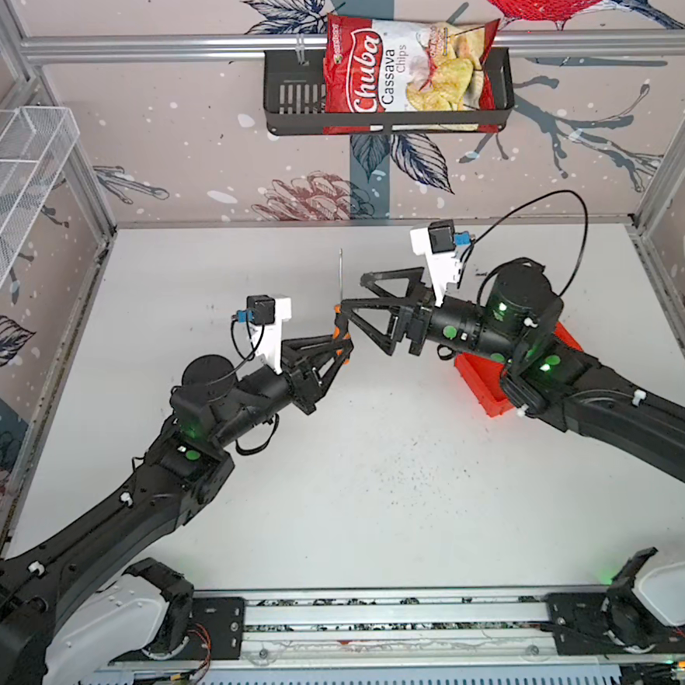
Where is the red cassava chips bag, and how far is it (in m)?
(395, 68), 0.888 m
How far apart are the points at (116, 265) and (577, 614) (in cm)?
102.2
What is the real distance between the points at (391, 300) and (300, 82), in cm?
51.3
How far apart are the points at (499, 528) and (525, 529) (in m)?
0.037
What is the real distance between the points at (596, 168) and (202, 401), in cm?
96.3
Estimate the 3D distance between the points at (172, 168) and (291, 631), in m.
0.854
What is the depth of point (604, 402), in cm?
54.4
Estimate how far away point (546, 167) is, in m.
1.187
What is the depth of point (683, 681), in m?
0.712
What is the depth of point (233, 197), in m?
1.230
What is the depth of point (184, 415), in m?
0.581
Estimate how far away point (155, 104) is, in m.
1.055
